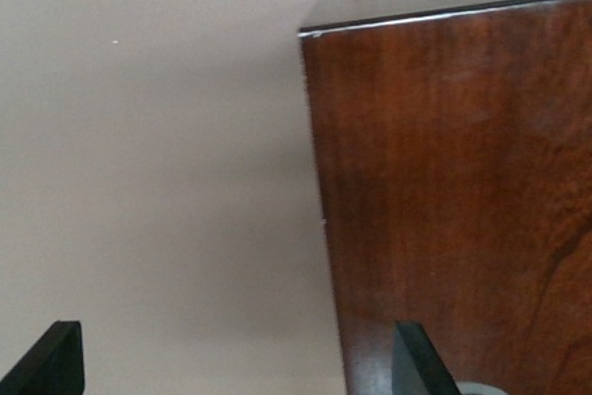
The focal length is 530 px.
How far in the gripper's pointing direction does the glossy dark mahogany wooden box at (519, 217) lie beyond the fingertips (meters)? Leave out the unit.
0.132
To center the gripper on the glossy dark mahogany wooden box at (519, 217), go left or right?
right
